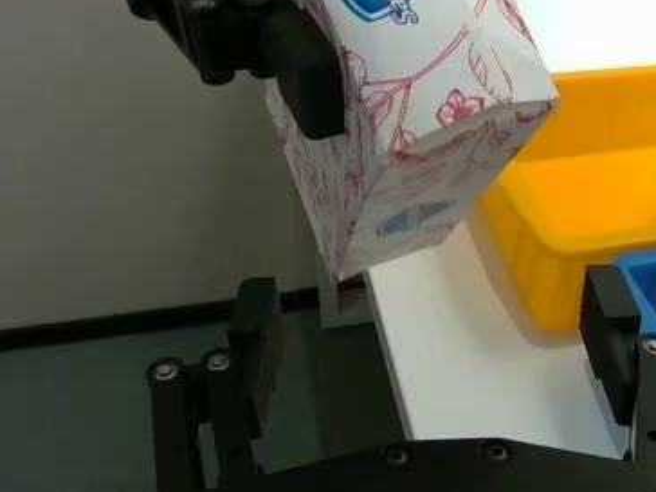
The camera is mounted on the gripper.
In camera coordinates, the spot at <581, 9> has a depth of 735 millimetres.
The camera sees the spot at <291, 489> at a depth of 124 millimetres.
Of the two, the spot at <602, 420> and the spot at <148, 240>, the one nearest the camera is the spot at <602, 420>.
